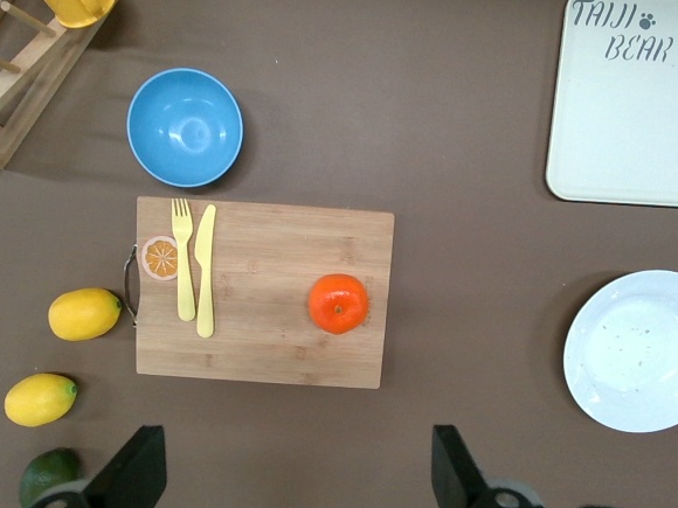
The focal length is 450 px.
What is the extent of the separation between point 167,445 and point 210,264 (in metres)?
0.267

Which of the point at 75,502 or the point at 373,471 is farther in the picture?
the point at 373,471

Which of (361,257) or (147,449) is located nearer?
(147,449)

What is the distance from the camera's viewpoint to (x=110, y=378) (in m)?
0.603

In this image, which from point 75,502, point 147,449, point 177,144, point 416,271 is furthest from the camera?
point 416,271

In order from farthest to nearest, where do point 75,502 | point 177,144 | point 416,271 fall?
point 416,271 > point 177,144 > point 75,502

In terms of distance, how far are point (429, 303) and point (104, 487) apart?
0.528 m

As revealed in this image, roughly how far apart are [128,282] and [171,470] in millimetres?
273

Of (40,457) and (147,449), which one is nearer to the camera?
(147,449)

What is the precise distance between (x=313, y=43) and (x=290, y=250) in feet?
0.849

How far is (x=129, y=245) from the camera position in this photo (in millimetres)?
584

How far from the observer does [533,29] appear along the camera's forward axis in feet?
1.877

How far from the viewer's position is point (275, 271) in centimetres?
58.5

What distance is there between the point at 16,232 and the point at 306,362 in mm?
415

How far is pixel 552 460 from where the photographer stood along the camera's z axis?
25.25 inches

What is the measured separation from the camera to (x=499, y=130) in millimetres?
585

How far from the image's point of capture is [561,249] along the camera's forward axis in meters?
0.606

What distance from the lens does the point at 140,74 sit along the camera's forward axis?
0.560 m

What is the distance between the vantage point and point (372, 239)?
23.02 inches

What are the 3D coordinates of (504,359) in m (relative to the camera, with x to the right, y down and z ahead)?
(0.226, 0.145, 0.621)

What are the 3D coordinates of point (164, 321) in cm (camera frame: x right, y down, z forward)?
(-22.9, 8.9, 58.5)

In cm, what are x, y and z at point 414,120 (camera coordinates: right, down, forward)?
(9.5, -16.9, 58.0)

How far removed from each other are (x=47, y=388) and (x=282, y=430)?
1.006 ft
